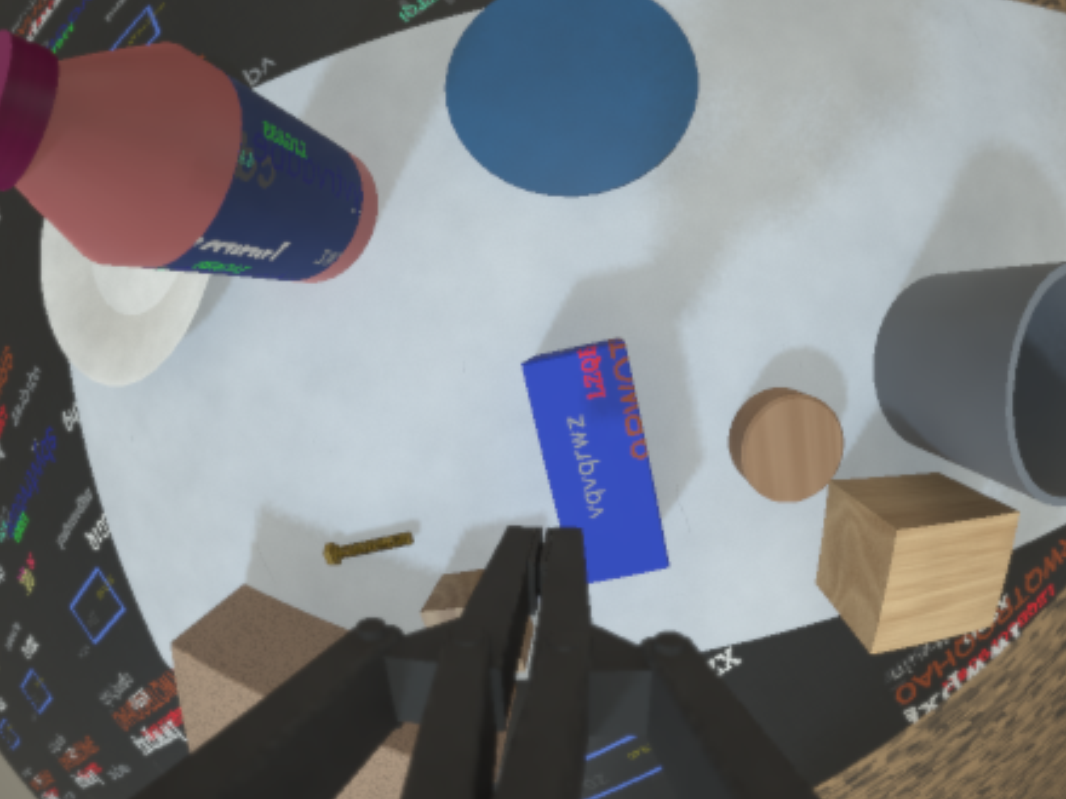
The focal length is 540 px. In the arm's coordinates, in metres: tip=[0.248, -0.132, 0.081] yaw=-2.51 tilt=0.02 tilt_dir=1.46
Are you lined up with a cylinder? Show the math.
Cylinder: at (786, 444)
Where the gripper would land: (557, 496)
Gap right in the image ≈ 0.079 m
Gap up in the image ≈ 0.013 m
Image right, in the arm's axes = (cos(yaw), sin(yaw)) = (cos(-2.51), sin(-2.51)) = (-0.807, -0.590)
Image up, in the arm's axes = (-sin(yaw), cos(yaw)) = (0.590, -0.807)
Move = gap right · image right + gap up · image up = 0.079 · (-0.807, -0.590) + 0.013 · (0.590, -0.807) = (-0.056, -0.057) m
Target = tip + move = (0.248, -0.132) + (-0.056, -0.057) = (0.192, -0.189) m
Length of the move = √((-0.056)² + (-0.057)²) = 0.080 m
Lined up (within 0.02 m)? 0.080 ≥ 0.02, so no
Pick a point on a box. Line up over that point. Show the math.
Box: at (597, 456)
Where the gripper would land: (557, 496)
Gap right in the image ≈ 0.012 m
Gap up in the image ≈ 0.013 m
Image right, in the arm's axes = (cos(yaw), sin(yaw)) = (cos(-2.51), sin(-2.51)) = (-0.807, -0.590)
Image up, in the arm's axes = (-sin(yaw), cos(yaw)) = (0.590, -0.807)
Move = gap right · image right + gap up · image up = 0.012 · (-0.807, -0.590) + 0.013 · (0.590, -0.807) = (-0.002, -0.018) m
Target = tip + move = (0.248, -0.132) + (-0.002, -0.018) = (0.246, -0.150) m
Length of the move = √((-0.002)² + (-0.018)²) = 0.018 m
Lined up already (within 0.02 m)? 0.018 < 0.02, so yes
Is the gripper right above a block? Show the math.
Block: at (914, 558)
Where the gripper would land: (557, 496)
Gap right in the image ≈ 0.117 m
Gap up in the image ≈ -0.019 m
Image right, in the arm's axes = (cos(yaw), sin(yaw)) = (cos(-2.51), sin(-2.51)) = (-0.807, -0.590)
Image up, in the arm's axes = (-sin(yaw), cos(yaw)) = (0.590, -0.807)
Move = gap right · image right + gap up · image up = 0.117 · (-0.807, -0.590) + (-0.019) · (0.590, -0.807) = (-0.106, -0.054) m
Target = tip + move = (0.248, -0.132) + (-0.106, -0.054) = (0.142, -0.186) m
Length of the move = √((-0.106)² + (-0.054)²) = 0.119 m
Lined up (within 0.02 m)? 0.119 ≥ 0.02, so no
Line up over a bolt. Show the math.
Bolt: at (364, 548)
Where the gripper would land: (557, 496)
Gap right in the image ≈ -0.083 m
Gap up in the image ≈ -0.037 m
Image right, in the arm's axes = (cos(yaw), sin(yaw)) = (cos(-2.51), sin(-2.51)) = (-0.807, -0.590)
Image up, in the arm's axes = (-sin(yaw), cos(yaw)) = (0.590, -0.807)
Move = gap right · image right + gap up · image up = -0.083 · (-0.807, -0.590) + (-0.037) · (0.590, -0.807) = (0.045, 0.079) m
Target = tip + move = (0.248, -0.132) + (0.045, 0.079) = (0.293, -0.053) m
Length of the move = √(0.045² + 0.079²) = 0.091 m
Lined up already (within 0.02 m)? 0.091 ≥ 0.02, so no
